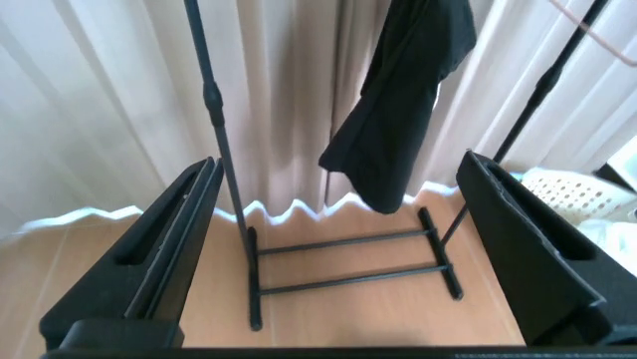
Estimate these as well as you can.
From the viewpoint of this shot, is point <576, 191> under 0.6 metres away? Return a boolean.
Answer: false
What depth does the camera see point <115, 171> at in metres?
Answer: 1.15 metres
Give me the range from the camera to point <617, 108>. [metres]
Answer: 1.28 metres
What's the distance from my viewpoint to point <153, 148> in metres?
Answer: 1.06 metres
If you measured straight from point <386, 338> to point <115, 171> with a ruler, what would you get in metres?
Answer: 1.12 metres
